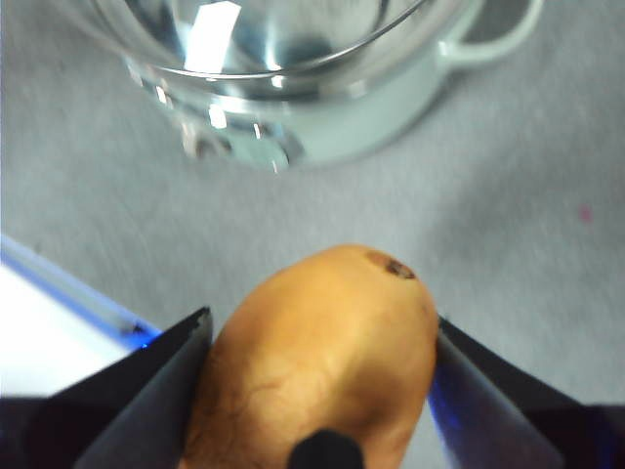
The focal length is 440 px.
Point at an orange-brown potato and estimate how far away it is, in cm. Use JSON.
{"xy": [317, 362], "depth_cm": 9.1}
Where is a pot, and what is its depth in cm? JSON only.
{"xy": [343, 117], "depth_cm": 25.8}
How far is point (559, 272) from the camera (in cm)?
34.7
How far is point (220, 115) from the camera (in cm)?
25.1
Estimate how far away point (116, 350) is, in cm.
37.6
